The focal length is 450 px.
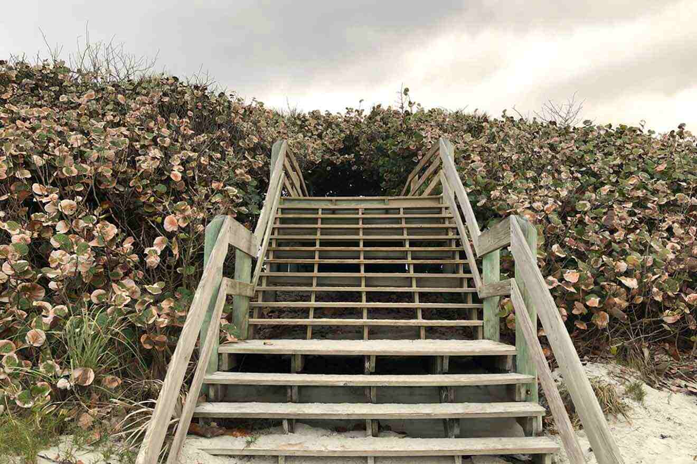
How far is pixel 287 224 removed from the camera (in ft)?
19.6

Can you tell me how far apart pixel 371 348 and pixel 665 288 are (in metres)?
2.89

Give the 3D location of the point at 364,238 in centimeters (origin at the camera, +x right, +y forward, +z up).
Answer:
(19, 530, -7)

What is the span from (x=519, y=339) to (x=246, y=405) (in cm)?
197

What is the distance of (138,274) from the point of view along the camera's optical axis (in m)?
3.89

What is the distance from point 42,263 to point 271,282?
2.14 meters

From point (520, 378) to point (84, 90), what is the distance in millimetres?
6724

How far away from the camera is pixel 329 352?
3291 millimetres

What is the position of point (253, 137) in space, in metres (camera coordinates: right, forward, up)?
(-1.38, 6.64, 1.38)

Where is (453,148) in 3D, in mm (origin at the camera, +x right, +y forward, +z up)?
(1402, 6082, 1116)

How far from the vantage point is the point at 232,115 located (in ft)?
22.7

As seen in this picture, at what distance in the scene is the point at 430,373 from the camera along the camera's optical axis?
11.8ft

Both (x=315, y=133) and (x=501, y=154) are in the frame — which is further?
(x=315, y=133)

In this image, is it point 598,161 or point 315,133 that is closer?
point 598,161

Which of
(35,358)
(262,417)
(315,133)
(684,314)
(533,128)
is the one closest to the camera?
(262,417)

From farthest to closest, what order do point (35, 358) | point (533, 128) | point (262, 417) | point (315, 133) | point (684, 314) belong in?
point (315, 133)
point (533, 128)
point (684, 314)
point (35, 358)
point (262, 417)

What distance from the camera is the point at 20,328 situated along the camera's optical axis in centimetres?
320

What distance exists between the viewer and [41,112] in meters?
4.98

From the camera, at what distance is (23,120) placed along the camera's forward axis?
17.3ft

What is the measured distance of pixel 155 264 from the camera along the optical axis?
3.46m

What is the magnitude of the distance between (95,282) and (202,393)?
147 centimetres

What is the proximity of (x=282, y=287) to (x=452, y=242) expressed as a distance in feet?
6.93
